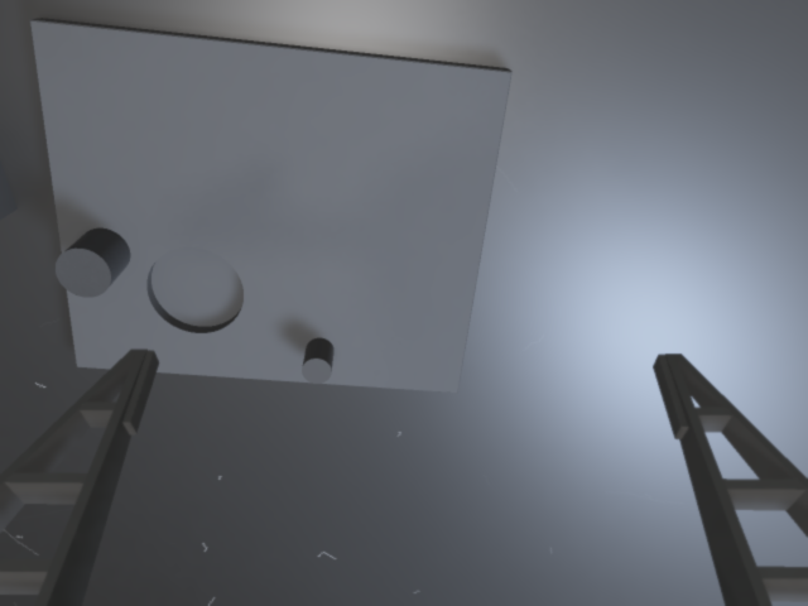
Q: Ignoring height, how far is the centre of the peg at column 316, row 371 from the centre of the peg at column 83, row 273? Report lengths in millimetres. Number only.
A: 104
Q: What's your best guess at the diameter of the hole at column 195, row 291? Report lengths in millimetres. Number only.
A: 43
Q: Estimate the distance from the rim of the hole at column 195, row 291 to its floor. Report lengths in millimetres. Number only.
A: 7
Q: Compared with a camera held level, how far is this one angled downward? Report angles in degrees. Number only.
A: 63
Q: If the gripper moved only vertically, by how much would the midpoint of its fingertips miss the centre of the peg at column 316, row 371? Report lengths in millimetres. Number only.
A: 92
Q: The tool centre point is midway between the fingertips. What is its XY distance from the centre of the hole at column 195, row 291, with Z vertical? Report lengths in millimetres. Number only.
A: 104
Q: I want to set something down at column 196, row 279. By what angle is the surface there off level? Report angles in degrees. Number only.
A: 0
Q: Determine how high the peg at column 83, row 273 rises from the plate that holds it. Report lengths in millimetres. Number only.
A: 23
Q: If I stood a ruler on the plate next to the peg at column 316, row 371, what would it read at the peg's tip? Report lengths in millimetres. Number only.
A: 19
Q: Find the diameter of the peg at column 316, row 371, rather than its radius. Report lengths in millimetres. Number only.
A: 13
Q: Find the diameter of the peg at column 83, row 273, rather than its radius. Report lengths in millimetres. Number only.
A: 22
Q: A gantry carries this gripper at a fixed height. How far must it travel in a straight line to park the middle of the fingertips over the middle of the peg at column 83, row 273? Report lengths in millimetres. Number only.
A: 130
